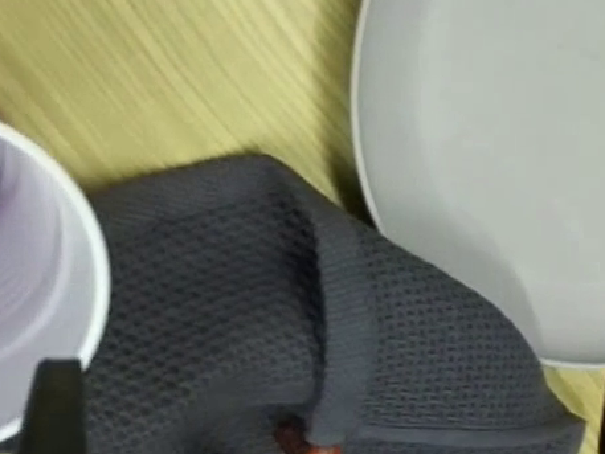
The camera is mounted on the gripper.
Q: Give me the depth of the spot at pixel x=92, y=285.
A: 24.8 centimetres
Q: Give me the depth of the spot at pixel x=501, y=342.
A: 39.3 centimetres
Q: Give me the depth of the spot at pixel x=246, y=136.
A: 36.2 centimetres
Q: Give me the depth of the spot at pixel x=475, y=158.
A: 38.6 centimetres
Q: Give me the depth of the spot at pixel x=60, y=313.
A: 26.5 centimetres
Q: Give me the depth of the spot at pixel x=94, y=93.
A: 33.8 centimetres
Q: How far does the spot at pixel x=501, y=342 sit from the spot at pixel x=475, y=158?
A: 7.2 centimetres
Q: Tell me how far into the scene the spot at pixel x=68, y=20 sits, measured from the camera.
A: 32.6 centimetres
